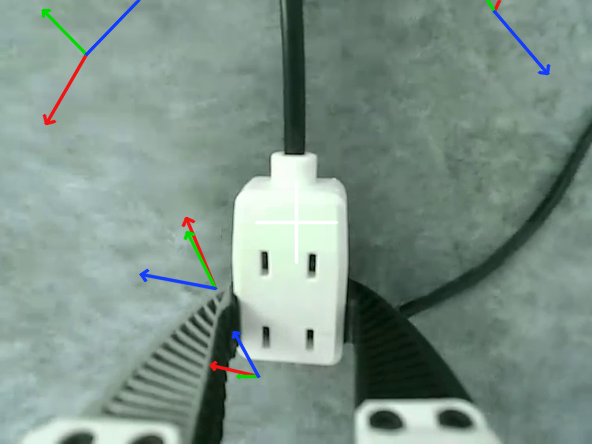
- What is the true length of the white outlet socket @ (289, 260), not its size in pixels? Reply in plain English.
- Lengthwise, the white outlet socket @ (289, 260) comes in at around 5.6 cm.
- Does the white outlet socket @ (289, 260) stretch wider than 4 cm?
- no
